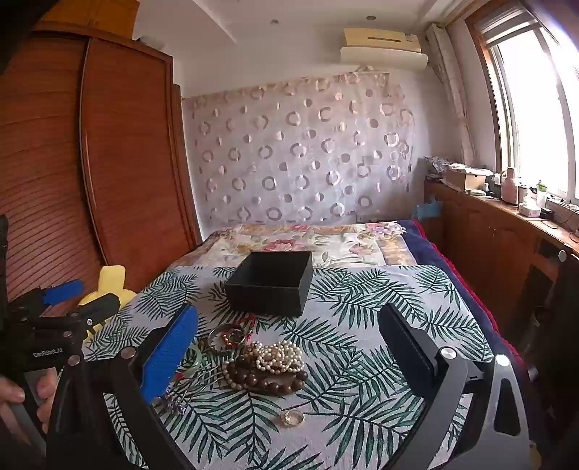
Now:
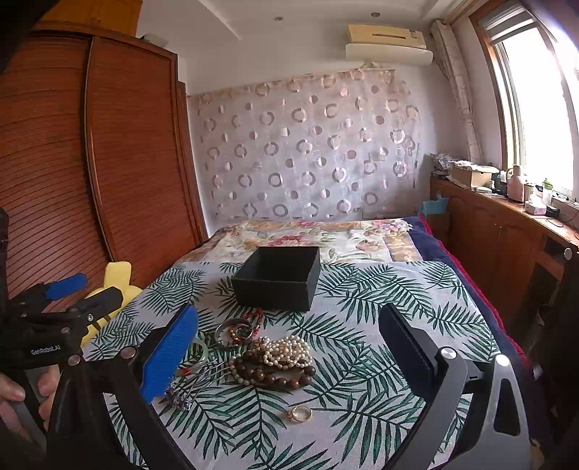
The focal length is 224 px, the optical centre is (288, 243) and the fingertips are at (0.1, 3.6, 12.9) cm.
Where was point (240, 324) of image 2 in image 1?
[233, 329]
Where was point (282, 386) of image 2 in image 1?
[275, 391]
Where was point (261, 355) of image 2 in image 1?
[253, 360]
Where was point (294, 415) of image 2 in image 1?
[286, 419]
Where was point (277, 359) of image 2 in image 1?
[269, 364]
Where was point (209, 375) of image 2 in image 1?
[202, 380]
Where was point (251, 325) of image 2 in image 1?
[243, 330]
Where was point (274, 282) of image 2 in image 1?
[267, 287]
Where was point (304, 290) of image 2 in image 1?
[296, 296]
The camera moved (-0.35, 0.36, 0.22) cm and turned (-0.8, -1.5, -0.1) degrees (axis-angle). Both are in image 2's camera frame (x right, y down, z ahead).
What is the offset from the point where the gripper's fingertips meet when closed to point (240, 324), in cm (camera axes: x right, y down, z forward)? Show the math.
Match in image 1: (233, 329)
Lens distortion: small
Without the rotation = (233, 329) rotated by (0.8, 1.5, 0.1) degrees = (239, 325)
Parallax in x = 239 - 240 = -1 px, too small to triangulate
Depth ≈ 32.7 cm
Right of the camera ≈ -7.4 cm
Down from the camera ≈ 12.5 cm
From the fingertips = (right, down, depth) - fingertips = (-7.4, 12.5, 32.7) - (0.1, 3.6, 12.9) = (-7.5, 8.9, 19.8) cm
Would the fingertips close on that exact spot? no
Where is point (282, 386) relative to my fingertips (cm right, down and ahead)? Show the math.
Match in image 1: (275, 391)
Lens distortion: too large to triangulate
Depth ≈ 21.4 cm
Right of the camera ≈ -0.6 cm
Down from the camera ≈ 16.1 cm
From the fingertips = (right, down, depth) - fingertips = (-0.6, 16.1, 21.4) - (0.1, 3.6, 12.9) = (-0.7, 12.5, 8.5) cm
Would the fingertips close on that exact spot? no
